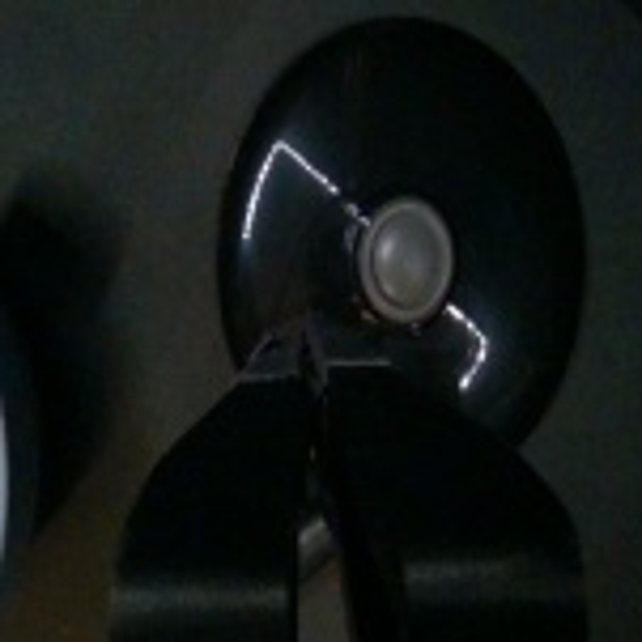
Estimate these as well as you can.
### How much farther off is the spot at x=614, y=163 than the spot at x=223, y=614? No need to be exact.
145 millimeters

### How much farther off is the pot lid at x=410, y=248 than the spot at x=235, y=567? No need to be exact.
127 millimeters

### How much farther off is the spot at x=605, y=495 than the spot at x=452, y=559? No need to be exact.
146 millimeters

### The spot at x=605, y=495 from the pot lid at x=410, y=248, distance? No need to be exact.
89 millimeters

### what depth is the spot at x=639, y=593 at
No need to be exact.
222 millimeters

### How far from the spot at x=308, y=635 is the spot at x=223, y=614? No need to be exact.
163 millimeters

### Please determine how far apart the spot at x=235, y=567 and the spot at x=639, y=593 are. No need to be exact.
191 millimeters

